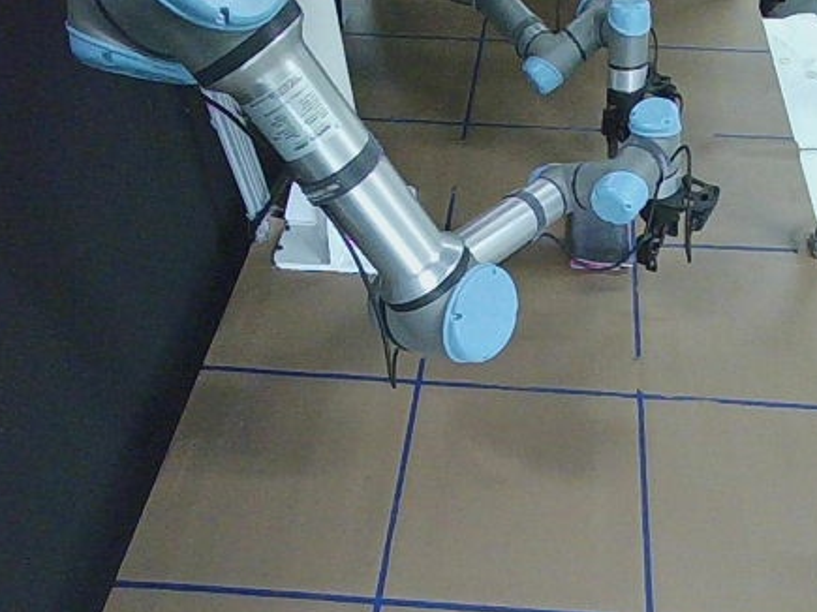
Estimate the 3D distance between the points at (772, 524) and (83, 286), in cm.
110.7
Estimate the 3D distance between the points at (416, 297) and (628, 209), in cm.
41.5
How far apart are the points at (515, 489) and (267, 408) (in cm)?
46.6
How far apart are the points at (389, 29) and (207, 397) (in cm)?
130.8
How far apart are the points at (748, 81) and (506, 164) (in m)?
0.738
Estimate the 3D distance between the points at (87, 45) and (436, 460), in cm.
72.5
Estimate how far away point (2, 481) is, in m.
0.901
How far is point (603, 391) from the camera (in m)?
1.244
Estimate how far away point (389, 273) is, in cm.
75.7
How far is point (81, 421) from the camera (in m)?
1.067
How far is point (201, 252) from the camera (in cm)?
142.5
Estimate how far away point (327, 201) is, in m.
0.694
